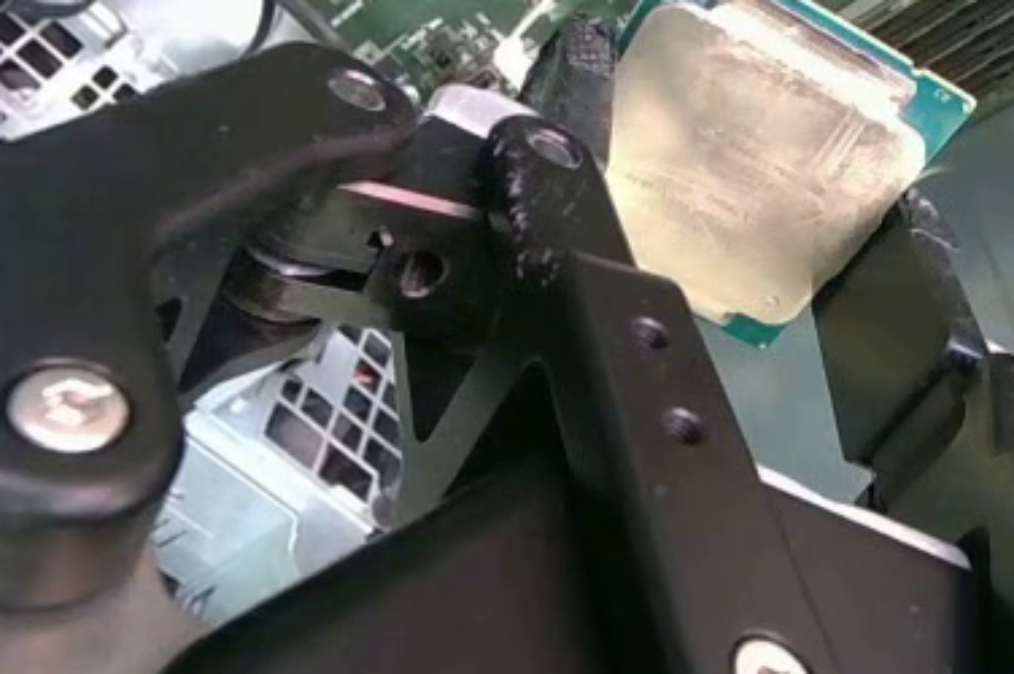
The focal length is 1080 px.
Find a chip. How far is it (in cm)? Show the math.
Position in the image: (767, 163)
Opposite edges: (615, 73), (874, 229)
Size in the image = √((874 - 615)² + (229 - 73)²) = 302 px
Actual size ≈ 4.1 cm
Distance from the camera = focal length × actual size / size in the image = 1080 × 4.1 / 302 = 14.7 cm
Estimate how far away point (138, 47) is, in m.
0.336
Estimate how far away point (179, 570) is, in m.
0.337
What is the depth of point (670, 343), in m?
0.087
